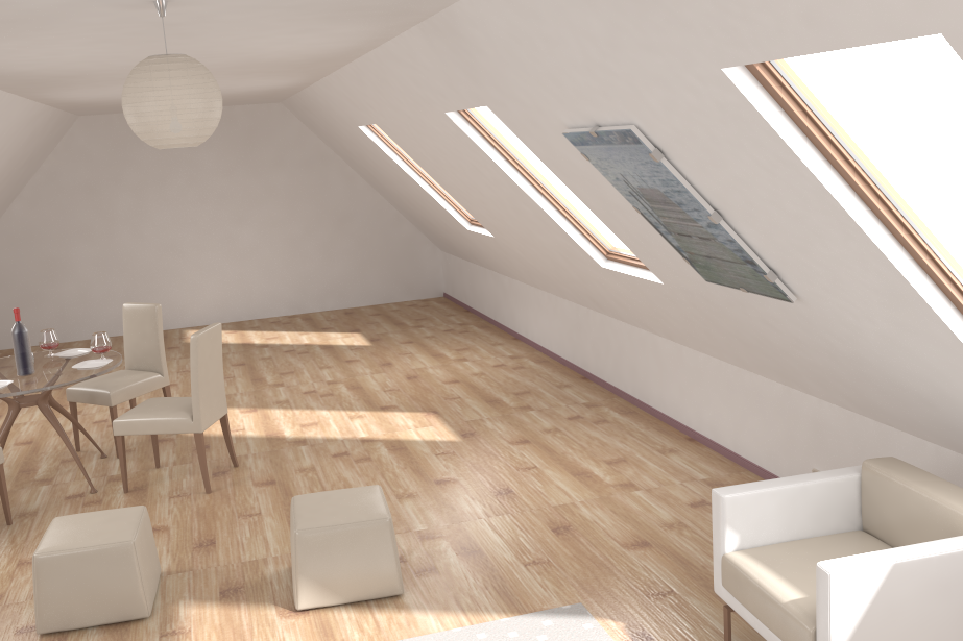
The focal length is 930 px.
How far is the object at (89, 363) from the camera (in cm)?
599.1
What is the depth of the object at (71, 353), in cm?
638.9
